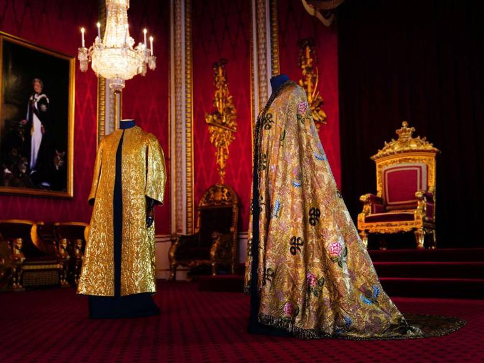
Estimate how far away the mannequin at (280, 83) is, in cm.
296.1
